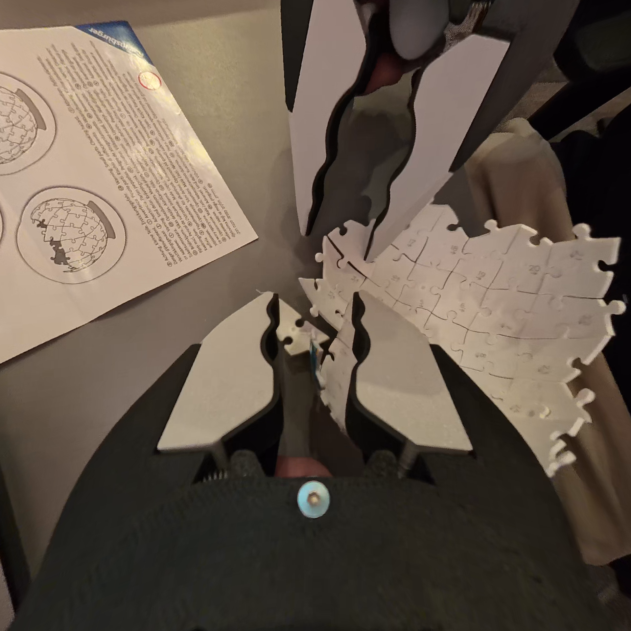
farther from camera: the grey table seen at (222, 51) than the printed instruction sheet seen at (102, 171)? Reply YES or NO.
YES.
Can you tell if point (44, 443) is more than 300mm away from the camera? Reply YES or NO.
NO.
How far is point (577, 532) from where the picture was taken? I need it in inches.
8.8in.
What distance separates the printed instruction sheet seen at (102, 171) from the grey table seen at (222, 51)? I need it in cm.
The distance is about 11.1cm.
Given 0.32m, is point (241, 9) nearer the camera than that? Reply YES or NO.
YES.
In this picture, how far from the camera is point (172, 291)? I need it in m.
0.154m, roughly.
